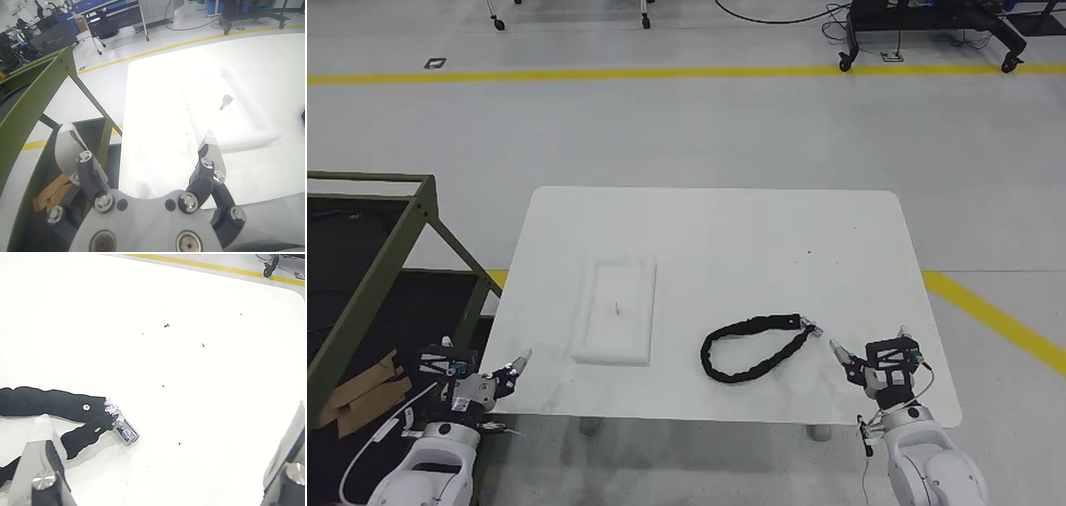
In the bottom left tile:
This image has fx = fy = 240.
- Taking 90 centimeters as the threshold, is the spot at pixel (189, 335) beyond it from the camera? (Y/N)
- N
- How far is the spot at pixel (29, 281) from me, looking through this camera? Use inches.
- 18.0 inches
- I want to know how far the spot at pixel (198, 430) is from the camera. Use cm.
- 28.1 centimeters
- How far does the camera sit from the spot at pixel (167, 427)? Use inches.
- 11.1 inches
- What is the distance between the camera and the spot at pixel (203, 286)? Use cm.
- 48.4 centimeters
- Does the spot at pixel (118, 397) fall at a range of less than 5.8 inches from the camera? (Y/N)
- N
